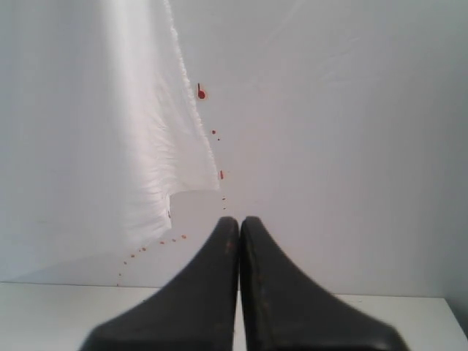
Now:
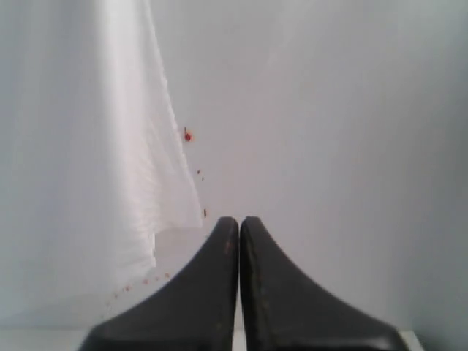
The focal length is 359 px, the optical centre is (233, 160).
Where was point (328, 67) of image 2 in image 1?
[359, 11]
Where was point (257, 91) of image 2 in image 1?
[277, 40]
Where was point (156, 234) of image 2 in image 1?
[171, 195]
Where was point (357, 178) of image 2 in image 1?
[385, 138]
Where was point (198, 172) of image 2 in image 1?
[213, 132]
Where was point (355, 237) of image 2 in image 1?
[379, 201]
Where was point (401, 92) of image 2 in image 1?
[442, 40]
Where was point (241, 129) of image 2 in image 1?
[259, 84]
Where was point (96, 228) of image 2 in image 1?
[108, 189]
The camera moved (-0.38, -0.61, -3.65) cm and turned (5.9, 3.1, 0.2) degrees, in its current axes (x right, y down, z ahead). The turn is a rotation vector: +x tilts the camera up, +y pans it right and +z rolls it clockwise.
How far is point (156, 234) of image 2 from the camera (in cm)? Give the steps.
In image 1: (171, 195)
Lens distortion: small
Corrected for the turn = (171, 195) rotated by (-5.9, -3.1, -0.2) degrees = (150, 234)
Disparity in x = 150 - 156 = -6 px, too small to triangulate
Estimated depth ≈ 66.4 cm
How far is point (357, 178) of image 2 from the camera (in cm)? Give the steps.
In image 1: (385, 138)
Lens distortion: small
Corrected for the turn = (385, 138) rotated by (-5.9, -3.1, -0.2) degrees = (362, 175)
Disparity in x = 362 - 357 = 5 px, too small to triangulate
Estimated depth ≈ 59.3 cm
